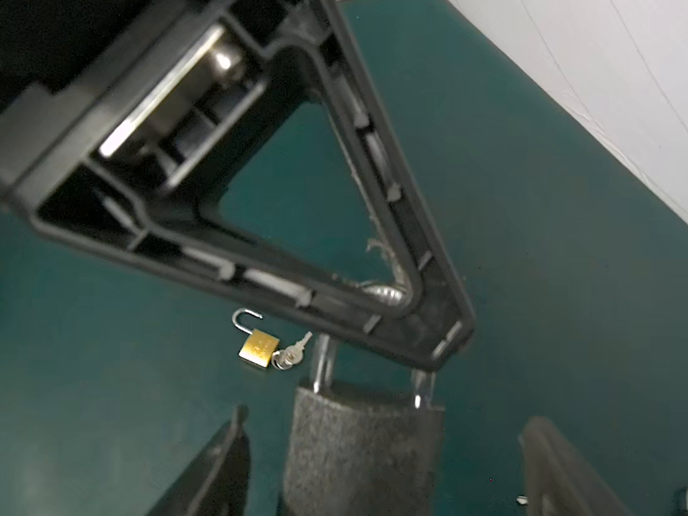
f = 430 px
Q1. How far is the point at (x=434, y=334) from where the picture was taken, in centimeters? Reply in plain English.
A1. From where the picture was taken, the point at (x=434, y=334) is about 9 centimeters away.

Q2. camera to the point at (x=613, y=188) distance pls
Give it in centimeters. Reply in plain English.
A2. Looking through the camera, the point at (x=613, y=188) is about 54 centimeters away.

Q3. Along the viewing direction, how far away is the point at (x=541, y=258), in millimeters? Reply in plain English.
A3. In this image, the depth of the point at (x=541, y=258) is roughly 468 millimeters.

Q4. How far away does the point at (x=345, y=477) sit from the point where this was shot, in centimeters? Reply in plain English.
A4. The point at (x=345, y=477) sits 9 centimeters from the camera.

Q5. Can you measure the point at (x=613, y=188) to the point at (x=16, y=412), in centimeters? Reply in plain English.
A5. The distance separating the point at (x=613, y=188) and the point at (x=16, y=412) is roughly 65 centimeters.

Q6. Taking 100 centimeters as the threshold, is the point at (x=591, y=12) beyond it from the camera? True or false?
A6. False.

